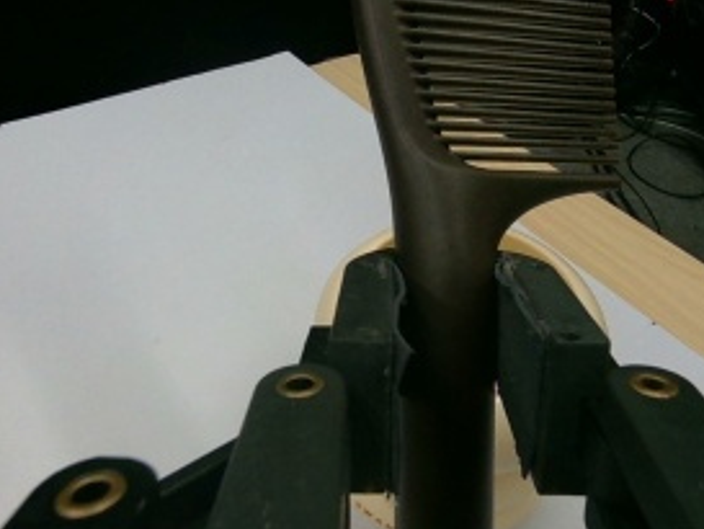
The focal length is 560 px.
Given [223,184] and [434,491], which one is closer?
[434,491]

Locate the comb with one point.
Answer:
(460, 150)

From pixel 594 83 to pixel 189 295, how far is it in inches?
10.60

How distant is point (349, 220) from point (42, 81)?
1.725 ft

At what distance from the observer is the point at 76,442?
25.7 centimetres

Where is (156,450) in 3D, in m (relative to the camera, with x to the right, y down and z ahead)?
(-0.086, 0.082, 0.254)

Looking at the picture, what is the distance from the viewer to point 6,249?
343 millimetres

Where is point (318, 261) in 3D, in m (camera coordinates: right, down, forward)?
(-0.019, -0.002, 0.338)

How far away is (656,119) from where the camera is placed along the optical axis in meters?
1.667

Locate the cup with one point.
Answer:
(331, 305)

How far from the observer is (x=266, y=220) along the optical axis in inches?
14.34

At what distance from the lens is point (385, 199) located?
38.0cm

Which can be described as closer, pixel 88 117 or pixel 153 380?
pixel 153 380

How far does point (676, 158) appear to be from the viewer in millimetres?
1551

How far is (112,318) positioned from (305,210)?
13.3 centimetres

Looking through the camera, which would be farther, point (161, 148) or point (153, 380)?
point (161, 148)

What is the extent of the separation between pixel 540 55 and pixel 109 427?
249 mm

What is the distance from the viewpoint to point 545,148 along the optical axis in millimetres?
85

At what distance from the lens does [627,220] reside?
1.311 ft
